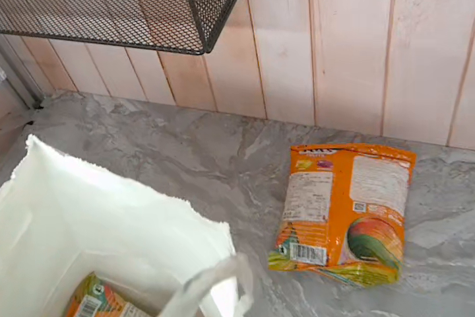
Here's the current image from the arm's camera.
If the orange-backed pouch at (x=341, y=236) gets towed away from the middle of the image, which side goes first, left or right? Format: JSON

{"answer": "right"}

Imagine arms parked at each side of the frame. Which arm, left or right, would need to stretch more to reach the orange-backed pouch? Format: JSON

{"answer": "left"}

